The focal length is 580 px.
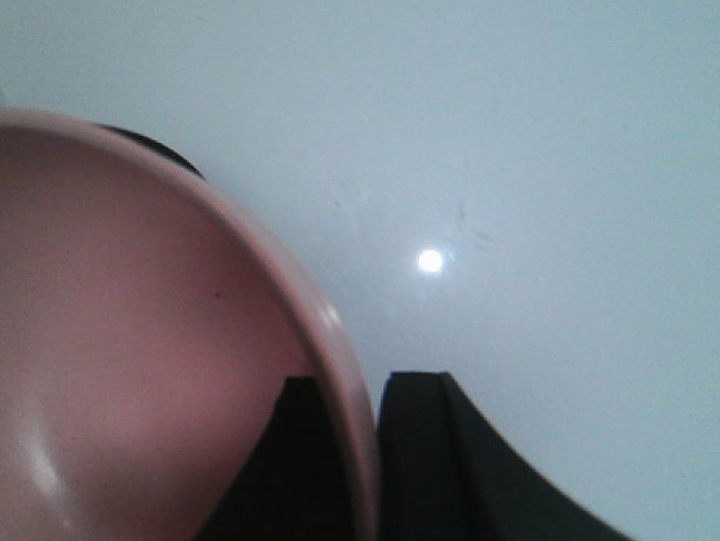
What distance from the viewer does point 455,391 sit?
105 millimetres

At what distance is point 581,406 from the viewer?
0.31 meters

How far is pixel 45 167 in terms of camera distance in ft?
0.38

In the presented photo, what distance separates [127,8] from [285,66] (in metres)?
0.13

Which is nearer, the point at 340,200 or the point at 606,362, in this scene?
the point at 606,362

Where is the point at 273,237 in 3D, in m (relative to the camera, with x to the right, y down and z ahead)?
(-0.050, -0.019, 0.334)

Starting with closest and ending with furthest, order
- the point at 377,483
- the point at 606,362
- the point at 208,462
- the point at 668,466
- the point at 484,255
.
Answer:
the point at 377,483
the point at 208,462
the point at 668,466
the point at 606,362
the point at 484,255

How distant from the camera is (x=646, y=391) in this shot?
31.2 centimetres

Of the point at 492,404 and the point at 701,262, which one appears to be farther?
the point at 701,262

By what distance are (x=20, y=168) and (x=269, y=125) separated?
0.28m

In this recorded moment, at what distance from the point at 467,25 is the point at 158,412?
1.292ft

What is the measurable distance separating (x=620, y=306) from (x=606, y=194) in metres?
0.08

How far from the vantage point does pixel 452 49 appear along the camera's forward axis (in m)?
0.43

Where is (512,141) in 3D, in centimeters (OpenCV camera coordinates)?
(10.2, -8.6, 39.2)

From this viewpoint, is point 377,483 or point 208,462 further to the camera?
point 208,462

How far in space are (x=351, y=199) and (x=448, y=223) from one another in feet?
0.20

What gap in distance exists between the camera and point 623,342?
1.066 ft

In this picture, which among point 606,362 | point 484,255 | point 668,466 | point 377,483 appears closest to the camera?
point 377,483

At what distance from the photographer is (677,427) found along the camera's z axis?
11.95 inches

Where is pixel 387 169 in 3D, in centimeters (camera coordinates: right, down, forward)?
(1.8, -6.5, 37.6)

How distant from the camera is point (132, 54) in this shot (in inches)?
16.49

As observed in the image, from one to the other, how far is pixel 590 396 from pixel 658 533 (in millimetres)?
67

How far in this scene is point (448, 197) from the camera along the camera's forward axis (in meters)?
0.37
